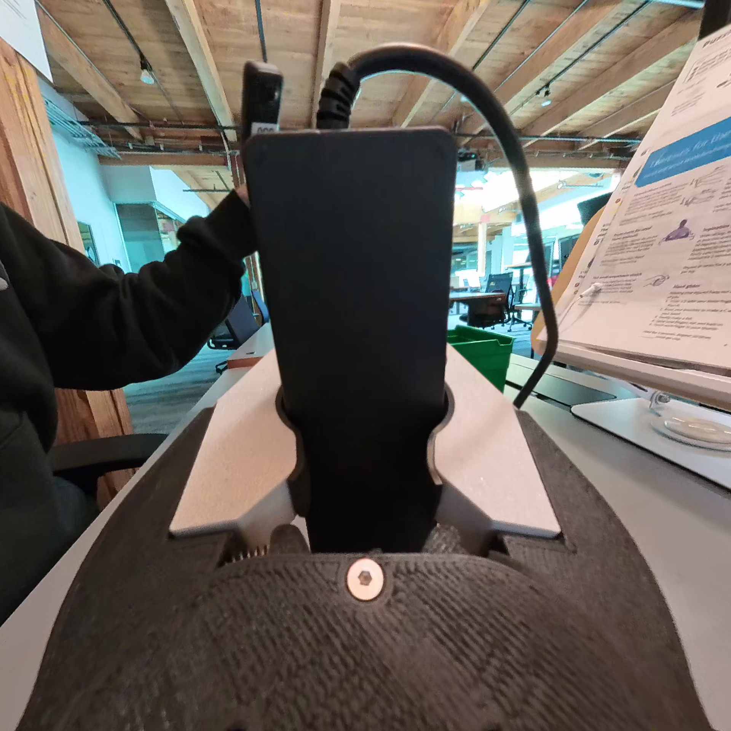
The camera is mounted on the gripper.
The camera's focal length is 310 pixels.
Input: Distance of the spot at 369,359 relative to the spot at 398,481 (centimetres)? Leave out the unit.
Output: 4.1
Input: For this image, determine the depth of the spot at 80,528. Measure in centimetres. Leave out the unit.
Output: 30.8
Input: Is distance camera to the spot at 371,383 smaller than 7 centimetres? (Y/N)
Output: N
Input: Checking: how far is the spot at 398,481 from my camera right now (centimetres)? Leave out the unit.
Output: 9.6
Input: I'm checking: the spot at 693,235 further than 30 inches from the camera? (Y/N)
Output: N
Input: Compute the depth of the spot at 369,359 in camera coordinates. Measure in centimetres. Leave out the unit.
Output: 8.3
